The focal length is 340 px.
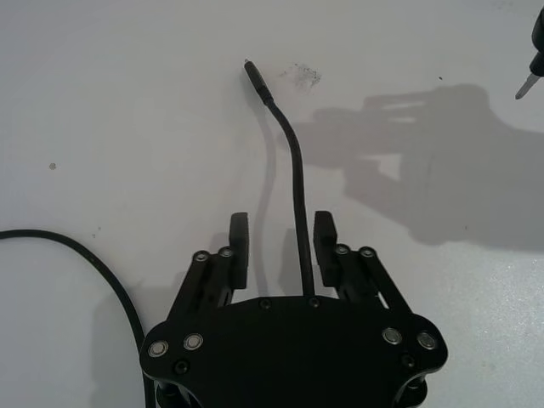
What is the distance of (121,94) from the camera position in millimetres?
236

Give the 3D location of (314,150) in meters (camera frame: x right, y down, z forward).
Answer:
(0.028, -0.036, 0.216)

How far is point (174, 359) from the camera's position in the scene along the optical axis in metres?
0.10

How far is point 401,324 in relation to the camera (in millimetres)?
105

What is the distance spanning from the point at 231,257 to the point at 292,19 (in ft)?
0.65

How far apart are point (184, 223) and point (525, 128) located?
0.760ft

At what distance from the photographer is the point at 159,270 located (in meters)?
0.20

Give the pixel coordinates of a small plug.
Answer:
[251, 69]

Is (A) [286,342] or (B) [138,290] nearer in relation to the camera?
(A) [286,342]

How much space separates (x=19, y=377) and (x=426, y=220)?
24.8 cm

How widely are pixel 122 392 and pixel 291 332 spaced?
0.13m

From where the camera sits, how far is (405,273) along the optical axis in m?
0.19

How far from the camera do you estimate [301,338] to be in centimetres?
10.1

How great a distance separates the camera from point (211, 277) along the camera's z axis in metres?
0.14

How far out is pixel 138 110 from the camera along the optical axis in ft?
0.75

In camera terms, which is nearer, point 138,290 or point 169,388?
point 169,388

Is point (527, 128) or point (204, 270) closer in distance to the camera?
point (204, 270)

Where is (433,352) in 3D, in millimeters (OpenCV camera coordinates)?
(47, 43, 96)
